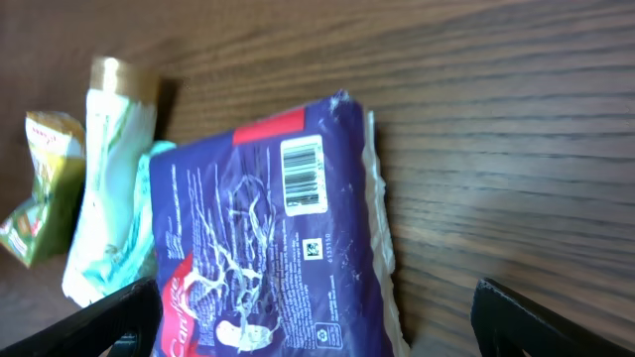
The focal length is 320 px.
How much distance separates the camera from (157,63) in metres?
0.290

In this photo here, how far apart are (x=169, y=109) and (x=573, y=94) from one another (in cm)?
27.5

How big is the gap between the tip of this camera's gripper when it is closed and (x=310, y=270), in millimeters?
35

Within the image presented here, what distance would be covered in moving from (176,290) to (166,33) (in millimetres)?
236

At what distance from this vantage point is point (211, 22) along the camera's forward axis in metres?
0.262

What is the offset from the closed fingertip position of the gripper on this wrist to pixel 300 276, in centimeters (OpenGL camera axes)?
(-0.6, -0.6, -3.6)

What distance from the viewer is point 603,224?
13.4cm

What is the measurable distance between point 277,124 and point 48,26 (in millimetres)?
448

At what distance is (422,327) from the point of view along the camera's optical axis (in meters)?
0.161

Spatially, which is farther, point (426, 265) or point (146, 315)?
point (426, 265)

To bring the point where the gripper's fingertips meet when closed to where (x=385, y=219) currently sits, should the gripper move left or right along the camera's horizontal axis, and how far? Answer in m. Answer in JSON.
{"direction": "right", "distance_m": 0.036}

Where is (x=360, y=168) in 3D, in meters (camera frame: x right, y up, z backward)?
(0.021, 0.004, -0.145)

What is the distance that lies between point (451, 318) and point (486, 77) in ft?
0.397

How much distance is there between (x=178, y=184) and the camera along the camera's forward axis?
166 mm

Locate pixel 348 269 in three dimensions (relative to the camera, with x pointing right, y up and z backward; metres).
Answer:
(0.013, -0.036, -0.127)

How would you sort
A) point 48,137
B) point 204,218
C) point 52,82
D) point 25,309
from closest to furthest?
point 204,218, point 48,137, point 25,309, point 52,82

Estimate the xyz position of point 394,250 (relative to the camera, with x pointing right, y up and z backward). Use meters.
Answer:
(0.043, -0.039, -0.172)

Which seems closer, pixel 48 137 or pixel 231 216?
pixel 231 216

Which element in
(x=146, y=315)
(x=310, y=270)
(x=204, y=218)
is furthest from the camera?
(x=204, y=218)

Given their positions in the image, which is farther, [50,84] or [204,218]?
[50,84]

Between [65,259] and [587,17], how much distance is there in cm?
44.6

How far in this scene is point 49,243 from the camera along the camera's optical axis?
11.34 inches

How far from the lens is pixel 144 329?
3.39 inches

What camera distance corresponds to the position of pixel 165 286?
0.165 metres

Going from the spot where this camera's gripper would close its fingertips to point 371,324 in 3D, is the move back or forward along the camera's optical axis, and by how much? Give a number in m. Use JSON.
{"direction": "forward", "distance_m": 0.032}

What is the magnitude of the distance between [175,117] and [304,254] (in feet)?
0.642

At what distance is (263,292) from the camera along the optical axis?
13.7 cm
